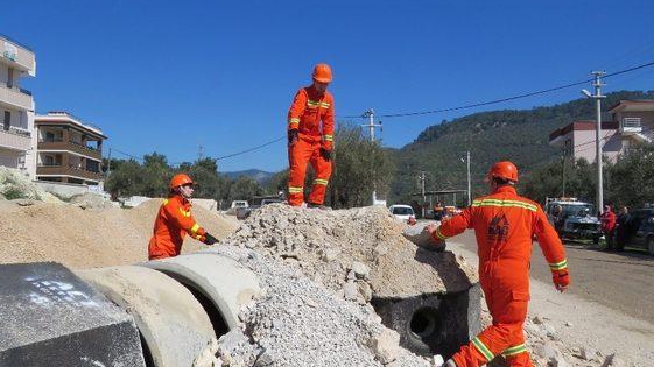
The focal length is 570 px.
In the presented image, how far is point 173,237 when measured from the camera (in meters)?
6.02

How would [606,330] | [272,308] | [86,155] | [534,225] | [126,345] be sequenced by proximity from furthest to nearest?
1. [86,155]
2. [606,330]
3. [534,225]
4. [272,308]
5. [126,345]

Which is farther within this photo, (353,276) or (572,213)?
(572,213)

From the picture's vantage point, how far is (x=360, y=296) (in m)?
4.70

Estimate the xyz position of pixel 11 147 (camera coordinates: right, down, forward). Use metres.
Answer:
(-20.95, -2.40, 38.82)

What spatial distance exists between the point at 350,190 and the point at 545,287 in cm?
2513

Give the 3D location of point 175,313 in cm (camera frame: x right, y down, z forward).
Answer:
(-89, 77, 340)

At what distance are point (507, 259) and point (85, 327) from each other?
3.06 m

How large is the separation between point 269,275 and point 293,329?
2.89 feet

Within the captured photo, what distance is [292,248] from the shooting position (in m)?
5.06

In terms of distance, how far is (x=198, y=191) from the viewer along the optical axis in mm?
73484

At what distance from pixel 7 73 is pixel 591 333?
42190 mm

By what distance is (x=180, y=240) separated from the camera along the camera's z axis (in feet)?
19.9

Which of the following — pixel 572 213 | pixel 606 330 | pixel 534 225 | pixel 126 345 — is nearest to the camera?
pixel 126 345

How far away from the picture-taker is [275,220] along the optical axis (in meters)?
5.49

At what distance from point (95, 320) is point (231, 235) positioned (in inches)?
107

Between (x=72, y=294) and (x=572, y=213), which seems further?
(x=572, y=213)

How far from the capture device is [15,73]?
40.6 m

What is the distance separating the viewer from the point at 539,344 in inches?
215

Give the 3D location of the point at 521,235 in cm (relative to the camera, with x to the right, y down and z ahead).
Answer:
(153, 41, 446)

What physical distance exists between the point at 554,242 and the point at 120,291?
3.28 metres

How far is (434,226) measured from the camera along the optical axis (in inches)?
210
